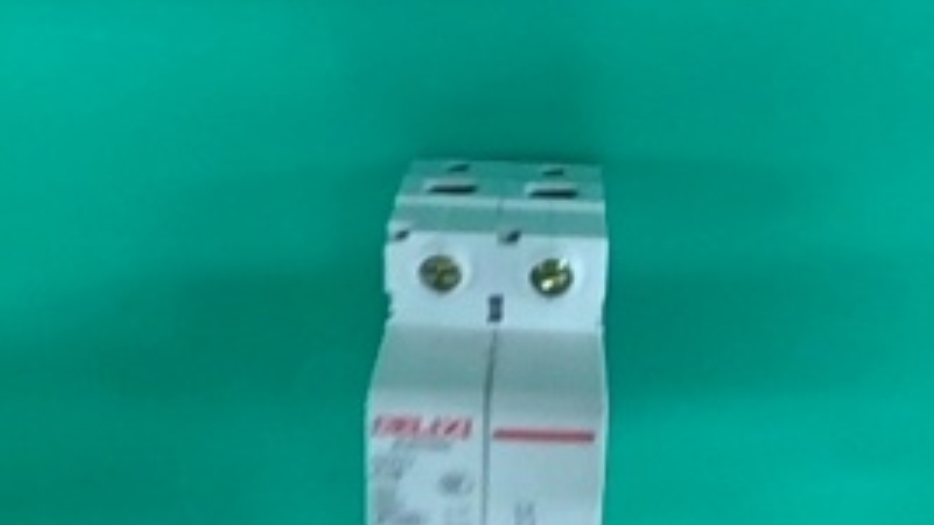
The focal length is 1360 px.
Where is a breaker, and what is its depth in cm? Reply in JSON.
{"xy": [484, 421], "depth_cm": 19.8}
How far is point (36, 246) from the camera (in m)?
0.261
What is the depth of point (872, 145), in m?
0.254
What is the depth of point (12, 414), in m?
0.271
